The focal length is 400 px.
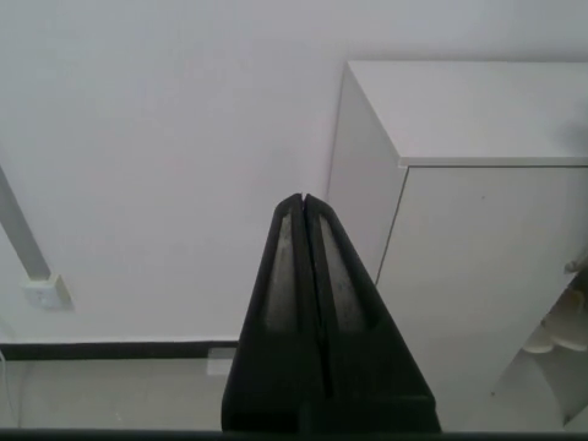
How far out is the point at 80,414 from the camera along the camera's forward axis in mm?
791

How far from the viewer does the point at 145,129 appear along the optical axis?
538 mm

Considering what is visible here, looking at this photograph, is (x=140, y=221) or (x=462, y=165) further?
(x=140, y=221)

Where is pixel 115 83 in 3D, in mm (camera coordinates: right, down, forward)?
(-226, -172, 496)

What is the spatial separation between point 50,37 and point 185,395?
27.56 inches

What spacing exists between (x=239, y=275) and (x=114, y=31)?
441 mm

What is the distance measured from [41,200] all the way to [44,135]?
0.119 metres

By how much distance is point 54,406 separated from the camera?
798 mm

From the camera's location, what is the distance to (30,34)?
452 mm

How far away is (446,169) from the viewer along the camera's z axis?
0.314 metres

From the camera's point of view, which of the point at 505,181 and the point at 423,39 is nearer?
the point at 505,181

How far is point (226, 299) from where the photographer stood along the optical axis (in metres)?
0.782

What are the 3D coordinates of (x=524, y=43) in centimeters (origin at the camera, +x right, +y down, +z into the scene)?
(28.8, -22.2, 52.2)

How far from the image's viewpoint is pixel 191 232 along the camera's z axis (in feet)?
2.168

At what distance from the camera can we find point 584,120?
1.248 ft

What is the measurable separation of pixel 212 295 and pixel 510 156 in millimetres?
591

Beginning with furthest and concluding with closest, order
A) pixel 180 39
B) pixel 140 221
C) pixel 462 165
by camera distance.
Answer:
pixel 140 221 → pixel 180 39 → pixel 462 165

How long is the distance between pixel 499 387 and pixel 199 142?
698mm

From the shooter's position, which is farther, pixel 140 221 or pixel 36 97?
pixel 140 221

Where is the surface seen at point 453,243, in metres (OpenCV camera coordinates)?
(0.143, 0.021, 0.370)

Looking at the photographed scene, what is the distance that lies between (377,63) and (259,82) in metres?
0.148

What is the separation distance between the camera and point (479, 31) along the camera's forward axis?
0.505m

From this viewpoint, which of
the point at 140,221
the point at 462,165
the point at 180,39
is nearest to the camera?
the point at 462,165
